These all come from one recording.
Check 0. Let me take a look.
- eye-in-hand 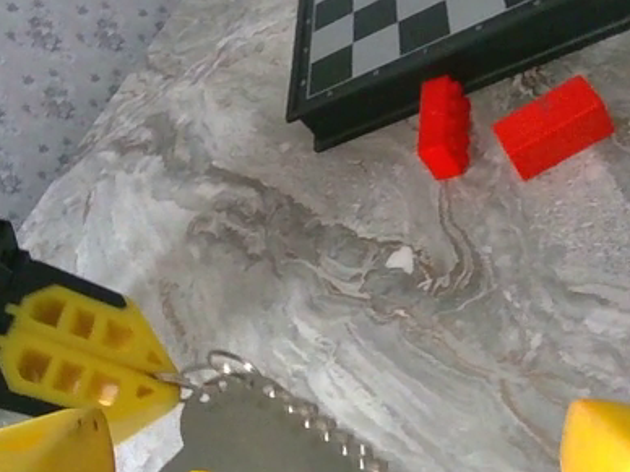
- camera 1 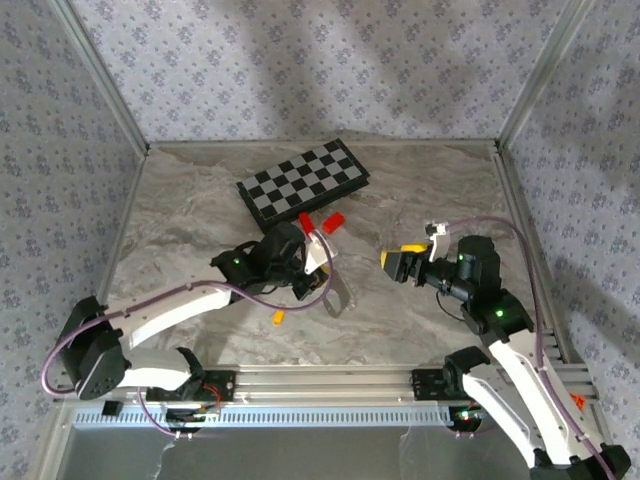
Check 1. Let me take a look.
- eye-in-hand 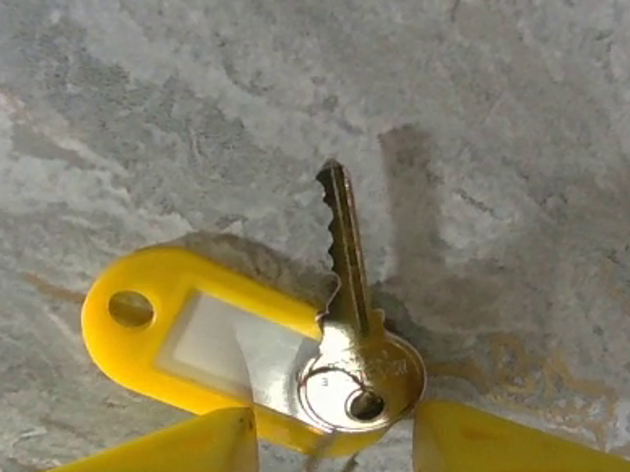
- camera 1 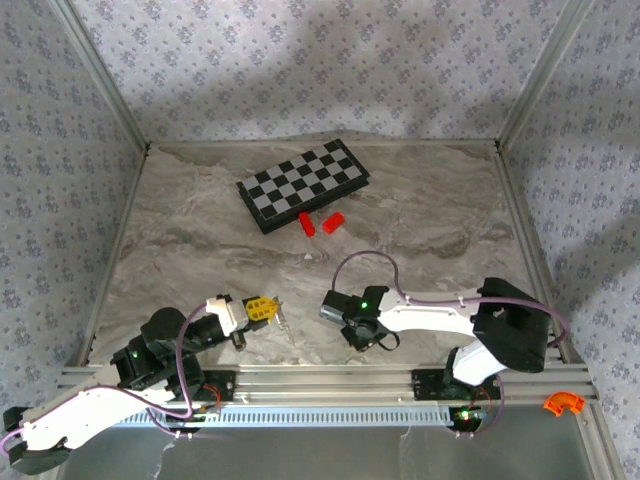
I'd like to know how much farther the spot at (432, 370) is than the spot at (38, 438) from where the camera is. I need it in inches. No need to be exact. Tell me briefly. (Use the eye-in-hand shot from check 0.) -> The spot at (432, 370) is farther by 11 inches.
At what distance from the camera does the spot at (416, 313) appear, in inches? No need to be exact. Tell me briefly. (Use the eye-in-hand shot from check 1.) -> It's 4 inches away.
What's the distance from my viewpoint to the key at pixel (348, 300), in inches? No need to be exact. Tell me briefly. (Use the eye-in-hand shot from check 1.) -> Depth: 3 inches.
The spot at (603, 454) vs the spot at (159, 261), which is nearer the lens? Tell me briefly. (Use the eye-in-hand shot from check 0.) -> The spot at (603, 454) is closer to the camera.
